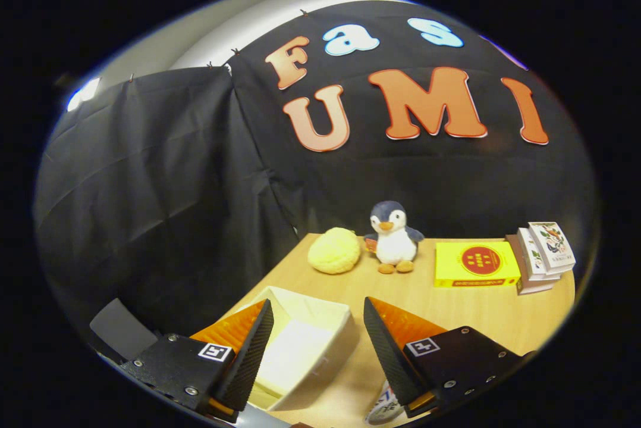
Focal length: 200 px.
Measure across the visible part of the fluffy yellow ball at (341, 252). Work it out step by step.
Physical span ≈ 15.0 cm
Opposite edges: (312, 244), (360, 258)
Span in pixels = √((360 - 312)² + (258 - 244)²) = 50 px
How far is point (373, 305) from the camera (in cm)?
12.7
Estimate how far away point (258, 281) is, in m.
1.079
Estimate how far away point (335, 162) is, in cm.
79.4
